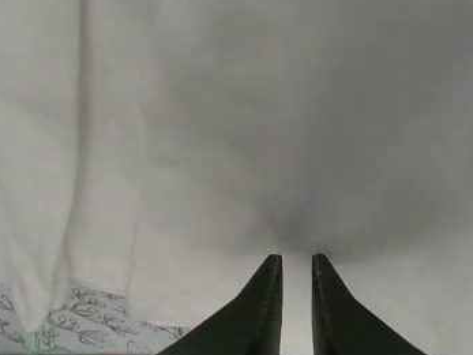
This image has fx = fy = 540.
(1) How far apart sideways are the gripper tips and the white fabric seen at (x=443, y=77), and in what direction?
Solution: Right: 1.2 inches
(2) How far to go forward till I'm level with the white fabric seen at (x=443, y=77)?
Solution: 0.3 inches
